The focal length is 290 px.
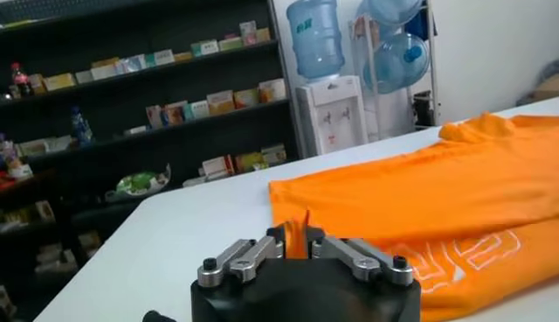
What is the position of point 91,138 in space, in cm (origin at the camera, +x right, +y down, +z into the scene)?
(-105.6, -15.1, 160.2)

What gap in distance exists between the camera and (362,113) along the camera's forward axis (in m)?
1.531

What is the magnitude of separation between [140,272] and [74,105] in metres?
1.801

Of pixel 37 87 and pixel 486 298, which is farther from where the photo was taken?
pixel 37 87

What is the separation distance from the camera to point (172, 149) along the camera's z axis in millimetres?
1806

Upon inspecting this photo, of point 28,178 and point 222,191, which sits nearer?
point 222,191

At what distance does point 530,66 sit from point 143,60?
243.1 centimetres

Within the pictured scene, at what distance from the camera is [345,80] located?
1.463 metres

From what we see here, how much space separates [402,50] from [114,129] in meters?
1.711

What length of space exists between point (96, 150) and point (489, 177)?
78.03 inches

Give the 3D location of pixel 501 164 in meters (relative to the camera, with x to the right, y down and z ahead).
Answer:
(0.307, -0.002, 0.394)

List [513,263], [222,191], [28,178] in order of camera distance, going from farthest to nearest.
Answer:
[28,178] > [222,191] > [513,263]

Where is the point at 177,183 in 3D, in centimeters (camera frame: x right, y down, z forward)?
(-63.6, 11.0, 179.3)

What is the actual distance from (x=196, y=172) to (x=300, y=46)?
0.992 m

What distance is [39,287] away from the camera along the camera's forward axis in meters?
1.708

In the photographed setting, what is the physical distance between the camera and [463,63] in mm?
1863

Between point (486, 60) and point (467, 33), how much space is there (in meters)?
0.231

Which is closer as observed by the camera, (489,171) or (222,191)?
(489,171)

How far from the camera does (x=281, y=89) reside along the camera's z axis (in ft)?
5.091

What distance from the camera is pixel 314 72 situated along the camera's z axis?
1531 mm

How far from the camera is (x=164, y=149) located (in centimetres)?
180.1

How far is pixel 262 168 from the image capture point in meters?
1.661

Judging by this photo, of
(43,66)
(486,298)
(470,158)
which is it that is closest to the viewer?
(486,298)
